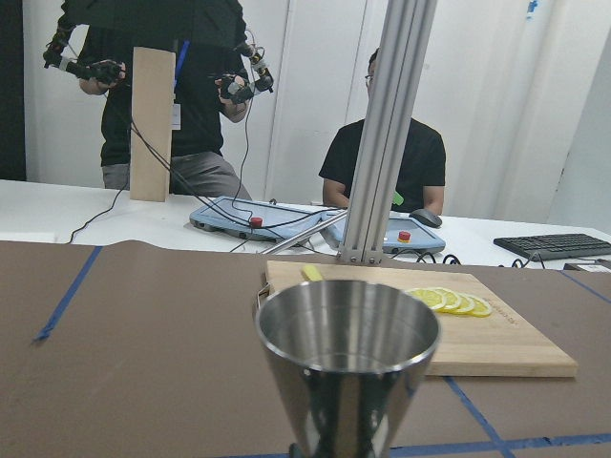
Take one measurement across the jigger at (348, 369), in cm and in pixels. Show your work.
Real span ≈ 3.7 cm
Endpoints: (271, 369), (426, 369)
Span in pixels = 426 − 271 = 155 px
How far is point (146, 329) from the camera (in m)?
0.468
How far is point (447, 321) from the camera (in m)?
0.542
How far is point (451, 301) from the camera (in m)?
0.573
